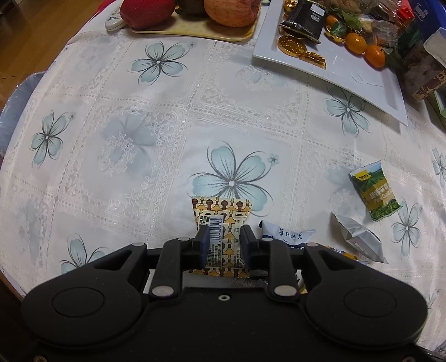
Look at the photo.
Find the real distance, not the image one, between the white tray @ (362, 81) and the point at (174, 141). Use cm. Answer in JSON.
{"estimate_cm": 28.9}
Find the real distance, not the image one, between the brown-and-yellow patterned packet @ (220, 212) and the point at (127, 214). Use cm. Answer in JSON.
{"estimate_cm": 9.4}
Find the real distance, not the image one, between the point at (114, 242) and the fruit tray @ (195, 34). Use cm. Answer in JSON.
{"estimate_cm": 28.1}
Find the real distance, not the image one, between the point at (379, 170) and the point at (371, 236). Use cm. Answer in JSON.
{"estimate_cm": 8.1}
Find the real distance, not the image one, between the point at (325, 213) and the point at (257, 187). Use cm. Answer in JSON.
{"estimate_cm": 7.9}
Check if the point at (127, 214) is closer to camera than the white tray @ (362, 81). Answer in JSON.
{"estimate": true}
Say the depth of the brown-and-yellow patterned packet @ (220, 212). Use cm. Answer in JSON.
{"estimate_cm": 17.2}
